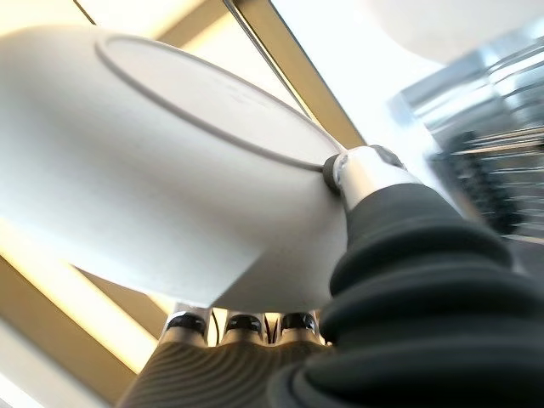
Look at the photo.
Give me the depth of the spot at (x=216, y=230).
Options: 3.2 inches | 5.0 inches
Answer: 3.2 inches
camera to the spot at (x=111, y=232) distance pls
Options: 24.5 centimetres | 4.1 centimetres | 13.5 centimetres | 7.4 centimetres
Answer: 7.4 centimetres
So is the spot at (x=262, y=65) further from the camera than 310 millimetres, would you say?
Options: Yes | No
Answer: Yes
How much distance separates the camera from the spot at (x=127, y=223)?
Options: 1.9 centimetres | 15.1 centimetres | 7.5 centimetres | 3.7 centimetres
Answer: 7.5 centimetres
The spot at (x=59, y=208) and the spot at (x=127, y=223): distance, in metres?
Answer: 0.017 metres.
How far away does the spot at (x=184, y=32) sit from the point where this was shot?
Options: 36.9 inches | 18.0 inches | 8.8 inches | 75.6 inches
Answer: 18.0 inches
